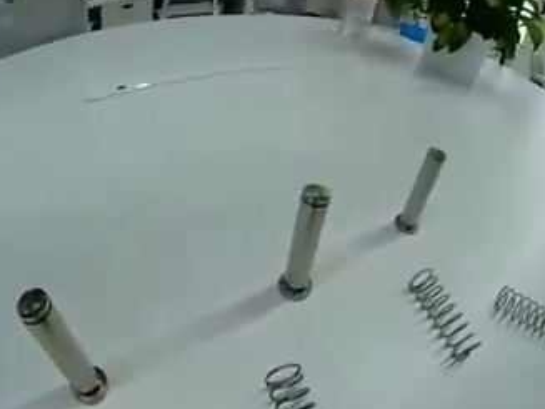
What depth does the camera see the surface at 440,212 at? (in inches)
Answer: Around 9.6 in.
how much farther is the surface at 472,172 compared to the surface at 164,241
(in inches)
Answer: Around 4.6 in.
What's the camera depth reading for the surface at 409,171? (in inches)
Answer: Around 11.3 in.
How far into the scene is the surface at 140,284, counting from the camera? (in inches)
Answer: Around 6.5 in.
